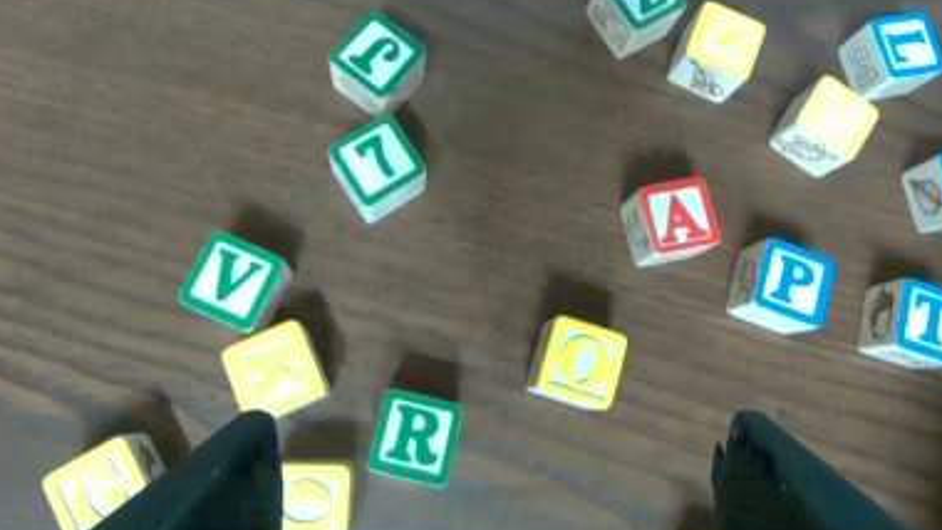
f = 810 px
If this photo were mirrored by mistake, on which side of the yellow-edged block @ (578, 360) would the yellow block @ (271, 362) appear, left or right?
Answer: Right
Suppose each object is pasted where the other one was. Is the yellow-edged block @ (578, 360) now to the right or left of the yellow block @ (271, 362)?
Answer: Left
